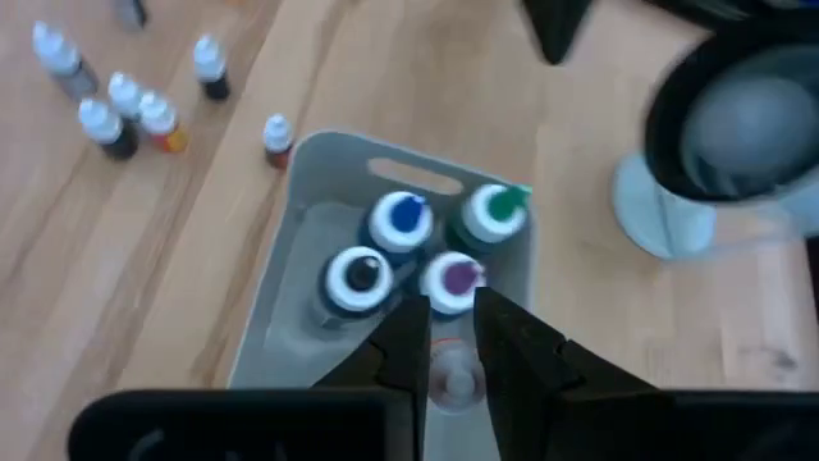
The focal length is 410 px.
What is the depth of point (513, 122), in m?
0.359
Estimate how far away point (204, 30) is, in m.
0.307
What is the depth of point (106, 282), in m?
0.240
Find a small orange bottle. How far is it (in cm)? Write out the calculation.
Pixel: (160, 121)
Opposite edges: (145, 131), (175, 116)
Apparent span = sqrt((175 - 145)**2 + (131 - 116)**2) = 34 px
Real span ~ 2.0 cm
Distance from the camera = focal length * real span / apparent span = 410 * 2.0 / 34 = 24.1 cm
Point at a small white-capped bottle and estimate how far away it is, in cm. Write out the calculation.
Pixel: (60, 59)
Opposite edges: (49, 71), (76, 48)
Apparent span = sqrt((76 - 49)**2 + (71 - 48)**2) = 35 px
Real span ~ 2.0 cm
Distance from the camera = focal length * real span / apparent span = 410 * 2.0 / 35 = 23.4 cm
